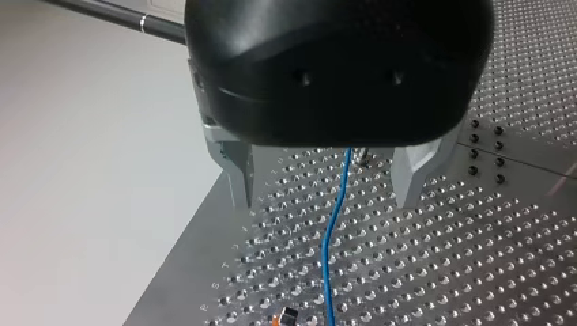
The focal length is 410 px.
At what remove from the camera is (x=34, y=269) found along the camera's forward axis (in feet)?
1.092

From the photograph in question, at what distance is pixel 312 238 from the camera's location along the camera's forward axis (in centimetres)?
38.3

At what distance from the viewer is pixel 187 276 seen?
342 mm

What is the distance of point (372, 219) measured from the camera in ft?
1.338

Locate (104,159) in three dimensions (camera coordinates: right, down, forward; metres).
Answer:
(-0.193, -0.013, 0.426)

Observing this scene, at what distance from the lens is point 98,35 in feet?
1.924

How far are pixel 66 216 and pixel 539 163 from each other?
1.700ft

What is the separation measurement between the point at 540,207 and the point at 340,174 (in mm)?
220

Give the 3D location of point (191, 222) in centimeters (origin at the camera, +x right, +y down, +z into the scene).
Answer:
(-9.2, 4.6, 37.8)

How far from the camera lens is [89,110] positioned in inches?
18.64

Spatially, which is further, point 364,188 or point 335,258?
point 364,188

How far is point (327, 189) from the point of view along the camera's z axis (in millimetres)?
429

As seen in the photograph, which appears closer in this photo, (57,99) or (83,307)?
(83,307)

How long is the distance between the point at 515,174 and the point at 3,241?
51.9 centimetres

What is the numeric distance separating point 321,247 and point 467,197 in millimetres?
180

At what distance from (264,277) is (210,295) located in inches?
1.84

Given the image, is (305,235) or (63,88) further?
(63,88)

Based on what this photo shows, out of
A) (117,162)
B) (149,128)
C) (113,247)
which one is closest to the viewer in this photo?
(113,247)

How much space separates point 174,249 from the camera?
0.357 meters

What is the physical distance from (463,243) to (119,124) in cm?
38.6

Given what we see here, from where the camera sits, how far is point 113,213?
0.381 m

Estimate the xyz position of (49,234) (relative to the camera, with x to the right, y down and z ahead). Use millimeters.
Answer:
(-208, 53, 357)

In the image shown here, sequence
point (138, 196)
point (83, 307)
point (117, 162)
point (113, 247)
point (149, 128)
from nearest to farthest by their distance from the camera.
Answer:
point (83, 307), point (113, 247), point (138, 196), point (117, 162), point (149, 128)
